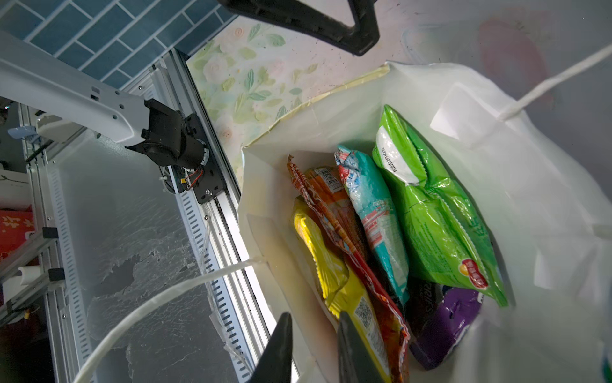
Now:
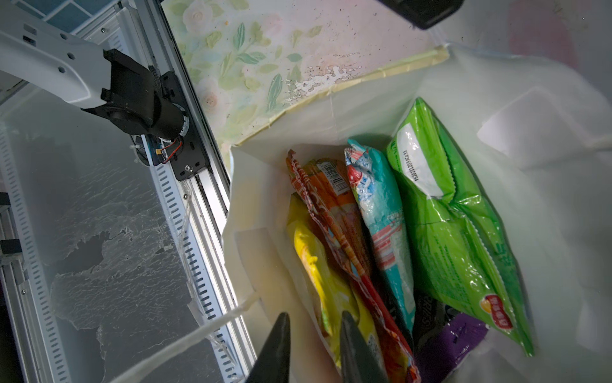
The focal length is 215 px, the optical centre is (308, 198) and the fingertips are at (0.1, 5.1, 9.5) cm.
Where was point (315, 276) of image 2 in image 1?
[311, 249]
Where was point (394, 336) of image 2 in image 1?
[383, 300]
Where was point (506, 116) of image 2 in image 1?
[446, 108]
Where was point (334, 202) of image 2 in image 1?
[330, 199]
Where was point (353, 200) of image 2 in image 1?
[345, 195]
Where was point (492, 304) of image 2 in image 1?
[469, 267]
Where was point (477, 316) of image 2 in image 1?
[460, 283]
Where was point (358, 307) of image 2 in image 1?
[349, 275]
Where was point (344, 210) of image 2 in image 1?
[339, 205]
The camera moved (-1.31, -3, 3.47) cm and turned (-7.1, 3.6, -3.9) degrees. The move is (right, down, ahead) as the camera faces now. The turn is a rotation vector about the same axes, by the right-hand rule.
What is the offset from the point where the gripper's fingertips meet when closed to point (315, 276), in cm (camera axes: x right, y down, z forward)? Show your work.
Match in image 1: (311, 249)
Lens distortion: small
With the camera's turn undone = (311, 249) rotated by (7.1, -3.6, 3.9) degrees = (295, 221)
Disparity in y = 221 − 276 = -55 px
Pixels from centre = 221 − 198 = 23 px
Depth = (focal length × move down − pixels from centre × move ahead) ÷ disparity = (215 × (-3) − 23 × 3.47) ÷ (-55) = (-645 − 79.81) ÷ (-55) = -724.81 ÷ (-55) = 13.2 cm
Right of the camera ≈ 0.4 cm
Down from the camera ≈ 4.4 cm
Offset = (right, down, depth) − fingertips = (0.4, 4.4, 13.2) − (0.1, 5.1, 9.5) = (0.3, -0.7, 3.7) cm
Between the fingers? no
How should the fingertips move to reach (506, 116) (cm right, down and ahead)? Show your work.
Match in image 1: (446, 108)
Lens distortion: small
With the camera's turn undone = (446, 108) rotated by (7.1, -3.6, 3.9) degrees = (442, 89)
Disparity in x = 442 − 506 = -64 px
Pixels from centre = 442 − 308 = 134 px
Depth = (focal length × move right − pixels from centre × move ahead) ÷ disparity = (215 × (-1.31) − 134 × 3.47) ÷ (-64) = (-281.65 − 464.98) ÷ (-64) = -746.63 ÷ (-64) = 11.7 cm
Right of the camera ≈ 10.8 cm
Down from the camera ≈ -4.2 cm
Offset = (right, down, depth) − fingertips = (10.8, -4.2, 11.7) − (0.1, 5.1, 9.5) = (10.7, -9.3, 2.2) cm
Between the fingers? no
